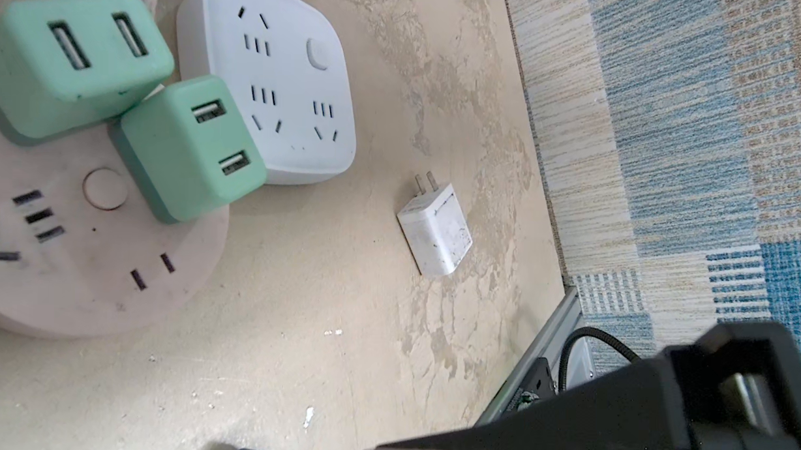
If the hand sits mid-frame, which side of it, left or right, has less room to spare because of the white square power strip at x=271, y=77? left
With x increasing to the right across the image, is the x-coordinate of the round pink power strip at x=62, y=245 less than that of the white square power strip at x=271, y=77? yes
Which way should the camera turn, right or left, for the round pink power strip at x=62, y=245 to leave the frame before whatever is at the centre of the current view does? right
